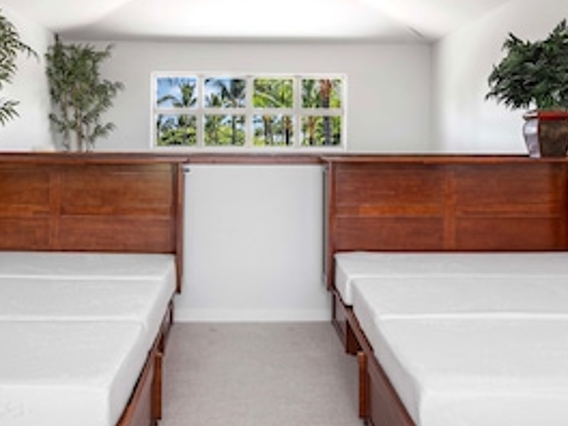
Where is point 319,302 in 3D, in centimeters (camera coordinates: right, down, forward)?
(19, 48, 347)

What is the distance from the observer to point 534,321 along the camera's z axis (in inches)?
81.9

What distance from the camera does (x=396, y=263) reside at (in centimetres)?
292

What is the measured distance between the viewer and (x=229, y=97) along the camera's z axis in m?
7.84

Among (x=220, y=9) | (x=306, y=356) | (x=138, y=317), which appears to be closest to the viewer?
(x=138, y=317)

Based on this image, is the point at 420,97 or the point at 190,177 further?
the point at 420,97

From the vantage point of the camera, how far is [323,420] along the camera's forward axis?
7.51ft

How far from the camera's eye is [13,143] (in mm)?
5504

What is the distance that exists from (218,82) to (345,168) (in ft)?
16.3

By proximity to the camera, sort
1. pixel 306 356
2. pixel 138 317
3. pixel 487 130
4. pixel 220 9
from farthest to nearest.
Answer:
1. pixel 220 9
2. pixel 487 130
3. pixel 306 356
4. pixel 138 317

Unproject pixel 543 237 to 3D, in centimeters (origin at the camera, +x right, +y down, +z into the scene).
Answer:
(139, 11, 333)

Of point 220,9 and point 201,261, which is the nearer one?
point 201,261

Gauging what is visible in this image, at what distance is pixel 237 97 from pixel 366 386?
6.07 meters

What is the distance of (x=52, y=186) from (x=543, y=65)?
2623 mm

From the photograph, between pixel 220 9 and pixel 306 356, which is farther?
pixel 220 9

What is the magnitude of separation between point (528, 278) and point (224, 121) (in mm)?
5771

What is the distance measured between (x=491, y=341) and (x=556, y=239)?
171cm

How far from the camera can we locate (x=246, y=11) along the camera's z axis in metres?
6.73

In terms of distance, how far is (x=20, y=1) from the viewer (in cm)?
520

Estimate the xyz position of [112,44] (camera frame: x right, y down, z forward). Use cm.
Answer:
(-223, -220, 740)

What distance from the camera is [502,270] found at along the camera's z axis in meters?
2.82

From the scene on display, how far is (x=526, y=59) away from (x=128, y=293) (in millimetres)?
2322

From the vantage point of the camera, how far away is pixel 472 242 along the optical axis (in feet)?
10.9
